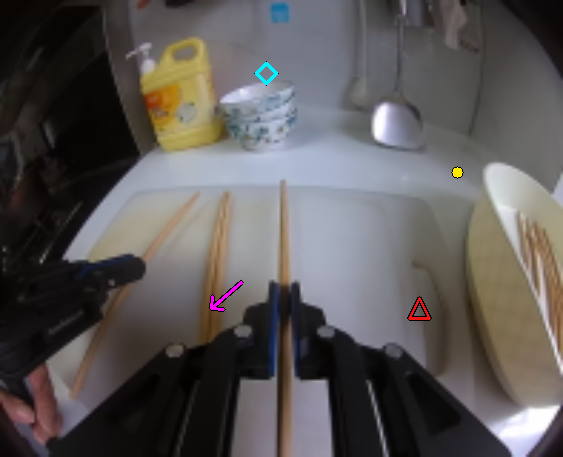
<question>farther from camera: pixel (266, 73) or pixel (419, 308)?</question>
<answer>pixel (266, 73)</answer>
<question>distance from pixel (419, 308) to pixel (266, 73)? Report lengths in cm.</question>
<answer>about 42.8 centimeters</answer>
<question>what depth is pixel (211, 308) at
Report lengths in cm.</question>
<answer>about 14.0 centimeters</answer>
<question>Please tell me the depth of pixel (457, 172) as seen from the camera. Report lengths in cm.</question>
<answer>about 26.9 centimeters</answer>
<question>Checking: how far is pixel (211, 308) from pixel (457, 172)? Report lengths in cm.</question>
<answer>about 40.9 centimeters</answer>
